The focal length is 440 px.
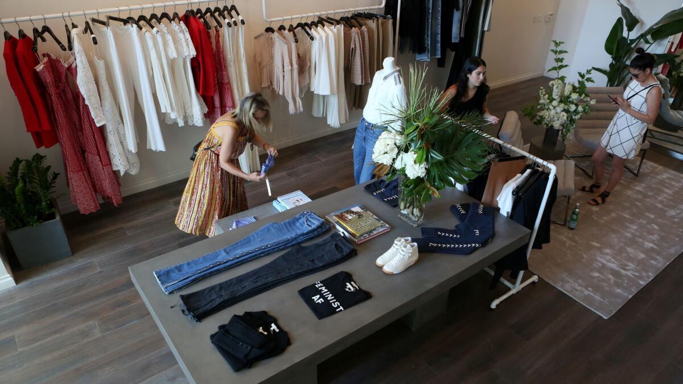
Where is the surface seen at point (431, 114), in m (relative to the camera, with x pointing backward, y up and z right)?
(-2.12, 0.37, 0.43)

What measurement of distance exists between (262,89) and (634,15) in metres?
5.18

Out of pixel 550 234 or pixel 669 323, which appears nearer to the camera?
pixel 669 323

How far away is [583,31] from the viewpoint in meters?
6.77

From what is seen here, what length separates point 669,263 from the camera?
332 cm

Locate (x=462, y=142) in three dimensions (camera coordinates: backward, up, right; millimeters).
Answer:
(-2178, 243, 592)

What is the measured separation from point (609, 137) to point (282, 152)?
3.15m

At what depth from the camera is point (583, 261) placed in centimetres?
332

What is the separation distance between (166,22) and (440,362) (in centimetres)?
327

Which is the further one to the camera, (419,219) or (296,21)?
(296,21)

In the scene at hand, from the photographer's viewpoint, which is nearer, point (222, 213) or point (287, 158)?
point (222, 213)

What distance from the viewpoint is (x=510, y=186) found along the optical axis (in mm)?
2484

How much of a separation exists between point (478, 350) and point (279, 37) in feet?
9.71

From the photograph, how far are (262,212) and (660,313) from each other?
2656 mm

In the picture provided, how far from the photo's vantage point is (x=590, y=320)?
283cm

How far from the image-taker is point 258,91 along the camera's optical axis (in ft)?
14.4

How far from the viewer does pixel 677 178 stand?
177 inches

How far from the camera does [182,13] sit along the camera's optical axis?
3666mm

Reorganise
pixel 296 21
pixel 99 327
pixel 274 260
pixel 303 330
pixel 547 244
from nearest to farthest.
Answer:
pixel 303 330
pixel 274 260
pixel 99 327
pixel 547 244
pixel 296 21

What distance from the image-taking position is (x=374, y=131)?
3139mm

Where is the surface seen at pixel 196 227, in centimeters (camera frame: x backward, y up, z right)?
(-308, -24, -100)

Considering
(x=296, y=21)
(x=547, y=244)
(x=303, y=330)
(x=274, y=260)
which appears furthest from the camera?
(x=296, y=21)

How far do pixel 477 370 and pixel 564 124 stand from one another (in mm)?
2451
